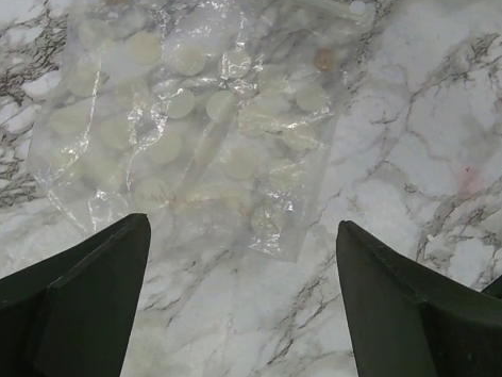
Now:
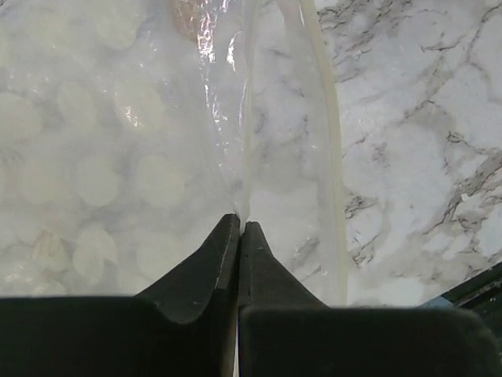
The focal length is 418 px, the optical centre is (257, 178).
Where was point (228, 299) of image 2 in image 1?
on the gripper
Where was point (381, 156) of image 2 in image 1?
[355, 206]
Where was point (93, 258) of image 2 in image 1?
hidden
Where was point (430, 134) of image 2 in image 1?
[390, 187]
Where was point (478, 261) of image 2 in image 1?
hidden
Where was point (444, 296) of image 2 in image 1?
hidden
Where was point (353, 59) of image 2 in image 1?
[321, 132]
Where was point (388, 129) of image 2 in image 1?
[357, 184]
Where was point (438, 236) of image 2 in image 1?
hidden
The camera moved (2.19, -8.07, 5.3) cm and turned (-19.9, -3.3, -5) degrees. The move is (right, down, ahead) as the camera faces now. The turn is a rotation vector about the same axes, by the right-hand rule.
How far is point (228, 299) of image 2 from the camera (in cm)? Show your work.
In image 1: it moves with the camera, so can't triangulate
Depth ≈ 8.1 cm
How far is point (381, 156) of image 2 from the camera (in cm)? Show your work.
In image 1: (355, 206)
Lens distortion: small
With the camera's turn undone = (355, 206) rotated by (19.9, 3.3, 5) degrees = (388, 67)
Disparity in y = 67 - 156 = -89 px
Pixels from centre = 67 - 178 = -111 px
Depth = (focal length · move down - pixels from centre · move ahead) / disparity = (418 · (-8.07) - (-111) · 5.3) / (-89) = (-3373.26 - (-588.3)) / (-89) = -2784.96 / (-89) = 31.3 cm
